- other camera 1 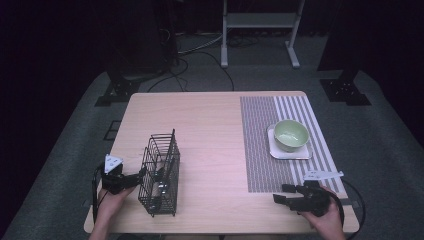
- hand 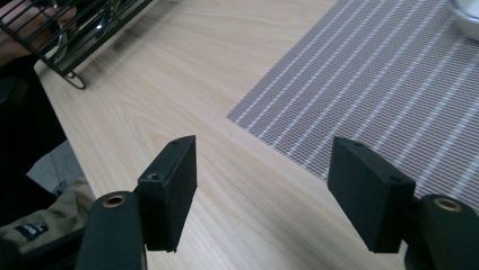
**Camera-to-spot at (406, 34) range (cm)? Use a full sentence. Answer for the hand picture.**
Relative to the camera, the spot at (406, 34) sits at a depth of 16.9 centimeters.

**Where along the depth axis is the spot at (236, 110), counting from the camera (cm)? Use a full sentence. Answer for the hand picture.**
Looking through the camera, the spot at (236, 110) is about 19.3 centimeters away.

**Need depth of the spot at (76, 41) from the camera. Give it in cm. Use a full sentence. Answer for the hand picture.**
The z-distance from the camera to the spot at (76, 41) is 35.0 centimeters.

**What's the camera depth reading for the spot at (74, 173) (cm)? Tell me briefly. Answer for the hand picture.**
The spot at (74, 173) sits 140.3 centimeters from the camera.

